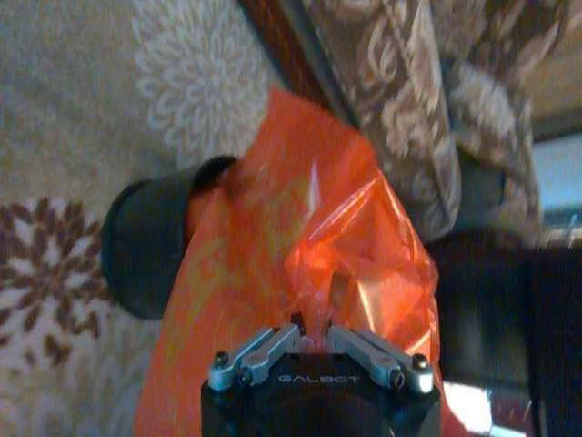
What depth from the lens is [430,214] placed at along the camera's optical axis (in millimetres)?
1136

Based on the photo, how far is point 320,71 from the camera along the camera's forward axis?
2.980ft

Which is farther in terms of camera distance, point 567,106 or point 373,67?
point 567,106

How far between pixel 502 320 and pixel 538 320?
2.51 inches

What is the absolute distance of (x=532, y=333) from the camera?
0.614m

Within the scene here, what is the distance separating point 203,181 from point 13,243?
30.0cm

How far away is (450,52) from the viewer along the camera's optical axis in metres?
1.304

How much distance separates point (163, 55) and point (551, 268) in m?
0.928

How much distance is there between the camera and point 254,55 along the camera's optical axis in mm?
928

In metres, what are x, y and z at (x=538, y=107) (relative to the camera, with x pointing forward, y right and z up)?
(2.572, 2.136, 0.747)

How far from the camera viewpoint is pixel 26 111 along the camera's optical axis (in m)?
0.482

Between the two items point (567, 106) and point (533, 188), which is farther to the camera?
point (567, 106)

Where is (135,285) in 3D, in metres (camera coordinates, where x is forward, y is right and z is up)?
(0.533, -0.289, -0.086)

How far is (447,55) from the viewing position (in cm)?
131.0

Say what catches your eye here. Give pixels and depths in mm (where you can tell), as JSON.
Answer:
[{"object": "black trash bin", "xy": [146, 238], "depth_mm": 482}, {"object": "garbage bag", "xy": [300, 246]}]

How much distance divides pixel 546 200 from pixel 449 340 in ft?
6.931

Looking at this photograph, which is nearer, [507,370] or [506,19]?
[507,370]

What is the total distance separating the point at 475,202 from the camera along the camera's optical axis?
1246 mm
